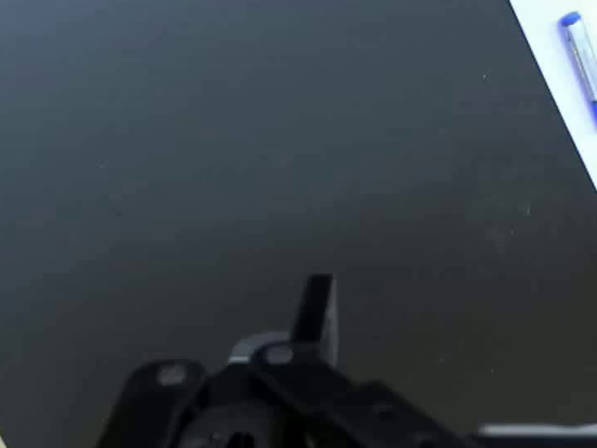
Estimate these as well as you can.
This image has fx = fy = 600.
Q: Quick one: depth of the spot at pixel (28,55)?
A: 22.4 inches
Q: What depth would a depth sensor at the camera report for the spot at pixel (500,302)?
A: 26.6 inches
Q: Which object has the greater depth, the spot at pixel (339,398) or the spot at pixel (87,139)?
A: the spot at pixel (87,139)
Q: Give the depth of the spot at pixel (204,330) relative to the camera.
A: 26.4 inches
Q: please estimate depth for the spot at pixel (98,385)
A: 27.1 inches
